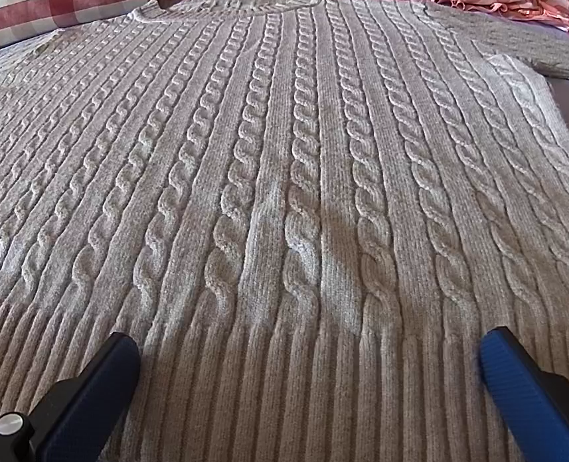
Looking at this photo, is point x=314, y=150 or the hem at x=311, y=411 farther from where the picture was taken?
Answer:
As for point x=314, y=150 and the hem at x=311, y=411, the farther away is point x=314, y=150.
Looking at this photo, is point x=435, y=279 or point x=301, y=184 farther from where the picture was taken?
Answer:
As for point x=435, y=279 and point x=301, y=184, the farther away is point x=301, y=184.
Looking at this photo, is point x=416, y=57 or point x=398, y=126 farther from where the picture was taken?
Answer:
As for point x=416, y=57 and point x=398, y=126, the farther away is point x=416, y=57.
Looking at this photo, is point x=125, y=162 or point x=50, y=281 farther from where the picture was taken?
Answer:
As for point x=125, y=162 and point x=50, y=281, the farther away is point x=125, y=162.
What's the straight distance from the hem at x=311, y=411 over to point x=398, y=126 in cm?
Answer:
The hem at x=311, y=411 and point x=398, y=126 are 15.3 cm apart.
